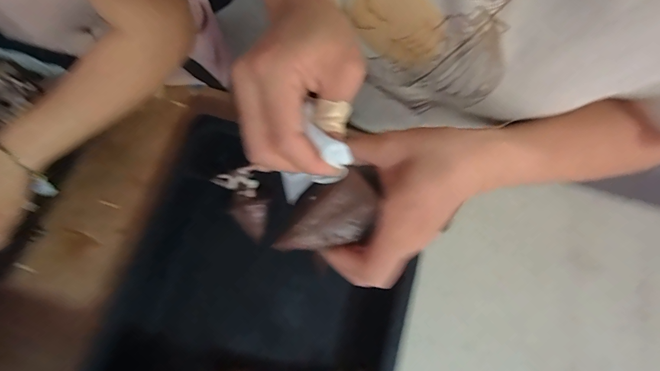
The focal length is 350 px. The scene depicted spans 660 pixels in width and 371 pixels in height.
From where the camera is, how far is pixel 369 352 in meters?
0.44

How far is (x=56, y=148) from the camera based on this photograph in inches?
14.59

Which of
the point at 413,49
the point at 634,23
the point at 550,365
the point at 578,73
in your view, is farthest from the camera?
the point at 550,365

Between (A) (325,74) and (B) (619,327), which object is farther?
(B) (619,327)

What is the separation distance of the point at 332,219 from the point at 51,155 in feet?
1.11

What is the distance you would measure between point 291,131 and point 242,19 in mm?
1489

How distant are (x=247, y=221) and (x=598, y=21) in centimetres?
40.0

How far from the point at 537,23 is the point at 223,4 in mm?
1460

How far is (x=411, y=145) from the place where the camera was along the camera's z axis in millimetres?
227

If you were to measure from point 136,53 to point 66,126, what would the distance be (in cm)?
11.3

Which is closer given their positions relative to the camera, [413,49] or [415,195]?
[415,195]

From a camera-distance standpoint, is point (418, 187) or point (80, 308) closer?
point (418, 187)

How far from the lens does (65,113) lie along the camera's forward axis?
0.36m

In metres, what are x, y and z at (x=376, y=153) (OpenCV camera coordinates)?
(0.031, -0.021, 0.231)

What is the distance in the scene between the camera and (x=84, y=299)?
0.46m

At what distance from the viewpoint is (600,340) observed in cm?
44.8

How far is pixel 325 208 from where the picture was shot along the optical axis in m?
0.22

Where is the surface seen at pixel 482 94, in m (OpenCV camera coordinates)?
(0.109, -0.065, 0.249)

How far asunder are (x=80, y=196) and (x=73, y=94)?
0.639 feet

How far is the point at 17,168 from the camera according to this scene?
0.35m

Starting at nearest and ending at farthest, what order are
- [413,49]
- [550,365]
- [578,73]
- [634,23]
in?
[634,23], [578,73], [413,49], [550,365]

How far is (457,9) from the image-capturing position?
203 millimetres

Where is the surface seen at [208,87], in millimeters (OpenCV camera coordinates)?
(-194, -156, 558)
